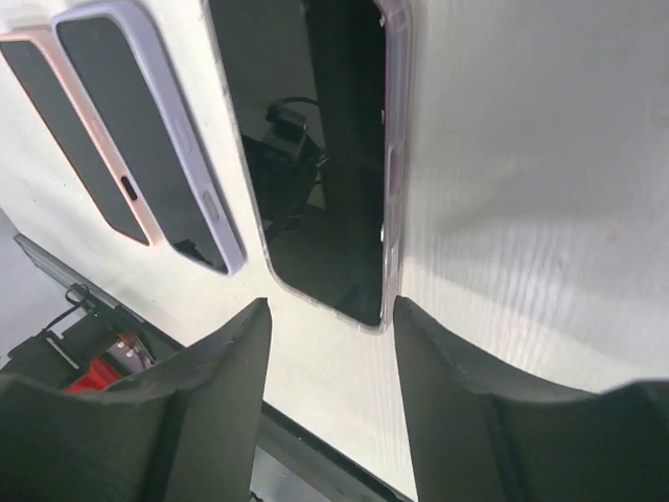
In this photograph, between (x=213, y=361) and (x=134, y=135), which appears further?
(x=134, y=135)

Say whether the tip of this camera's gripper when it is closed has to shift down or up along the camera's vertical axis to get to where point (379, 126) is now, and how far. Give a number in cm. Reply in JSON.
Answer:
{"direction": "up", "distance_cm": 5.8}

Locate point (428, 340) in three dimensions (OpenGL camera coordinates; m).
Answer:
(0.022, -0.020, -0.099)

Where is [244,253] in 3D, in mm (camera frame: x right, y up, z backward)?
(-57, 2, -252)

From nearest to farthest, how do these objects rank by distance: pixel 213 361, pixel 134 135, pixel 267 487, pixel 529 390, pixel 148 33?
pixel 529 390 → pixel 213 361 → pixel 148 33 → pixel 134 135 → pixel 267 487

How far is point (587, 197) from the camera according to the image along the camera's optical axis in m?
0.11

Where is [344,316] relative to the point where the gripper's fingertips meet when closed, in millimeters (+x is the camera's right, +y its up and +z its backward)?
(6, -13, -62)

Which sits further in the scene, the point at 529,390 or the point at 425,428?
the point at 425,428

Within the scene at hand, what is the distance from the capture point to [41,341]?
0.56m

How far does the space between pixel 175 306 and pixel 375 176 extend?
1.093 ft

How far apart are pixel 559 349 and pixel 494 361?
0.267 ft

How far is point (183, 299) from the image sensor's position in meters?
0.38

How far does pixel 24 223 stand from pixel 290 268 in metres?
0.64

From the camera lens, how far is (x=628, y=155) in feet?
0.33

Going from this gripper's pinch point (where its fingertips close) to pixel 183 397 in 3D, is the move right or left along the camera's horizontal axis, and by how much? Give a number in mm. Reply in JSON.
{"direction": "left", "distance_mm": 22}

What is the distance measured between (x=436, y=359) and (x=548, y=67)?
7.6 cm

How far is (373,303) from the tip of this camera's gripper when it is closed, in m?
0.04

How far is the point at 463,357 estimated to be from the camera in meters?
0.09

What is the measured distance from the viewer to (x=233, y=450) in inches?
3.62

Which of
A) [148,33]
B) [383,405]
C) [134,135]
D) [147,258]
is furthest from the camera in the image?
[147,258]

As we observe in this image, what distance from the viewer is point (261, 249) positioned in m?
0.24

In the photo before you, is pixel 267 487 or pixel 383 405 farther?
pixel 267 487

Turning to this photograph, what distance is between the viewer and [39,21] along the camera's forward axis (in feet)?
0.75

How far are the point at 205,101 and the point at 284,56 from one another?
0.07 meters

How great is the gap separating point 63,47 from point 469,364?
24.5 centimetres

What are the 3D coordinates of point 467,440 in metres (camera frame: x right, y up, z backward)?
(0.021, -0.029, -0.064)

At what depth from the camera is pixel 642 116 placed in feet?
0.31
